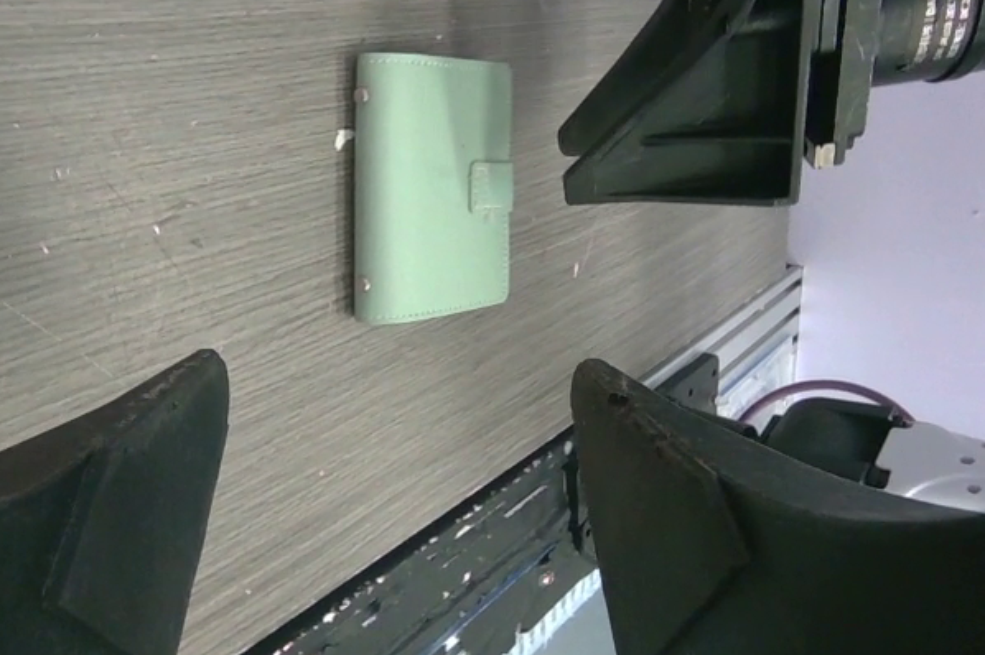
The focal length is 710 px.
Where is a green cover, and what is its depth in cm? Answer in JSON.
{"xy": [435, 175], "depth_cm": 28.3}
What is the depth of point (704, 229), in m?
0.520
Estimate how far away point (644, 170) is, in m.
0.261
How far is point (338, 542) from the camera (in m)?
0.308
